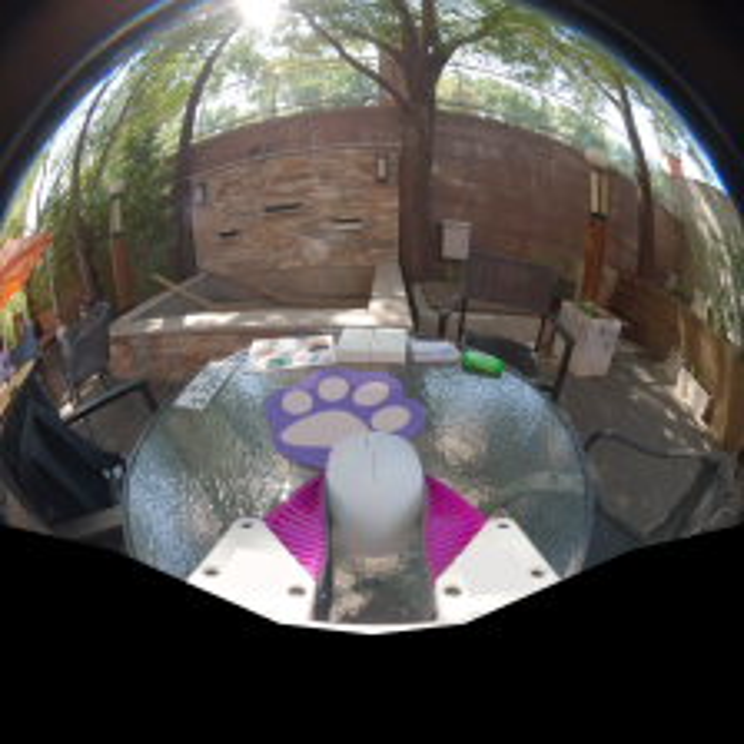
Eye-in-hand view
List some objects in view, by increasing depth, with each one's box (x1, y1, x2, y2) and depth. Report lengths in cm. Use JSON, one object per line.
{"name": "purple paw mouse pad", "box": [266, 369, 425, 468], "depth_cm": 46.9}
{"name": "white paper card", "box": [173, 359, 242, 412], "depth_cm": 56.4}
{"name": "green packet", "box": [462, 349, 502, 375], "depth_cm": 60.5}
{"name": "black patio chair", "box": [438, 252, 575, 402], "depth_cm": 134.5}
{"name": "white planter box", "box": [551, 302, 621, 375], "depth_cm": 174.3}

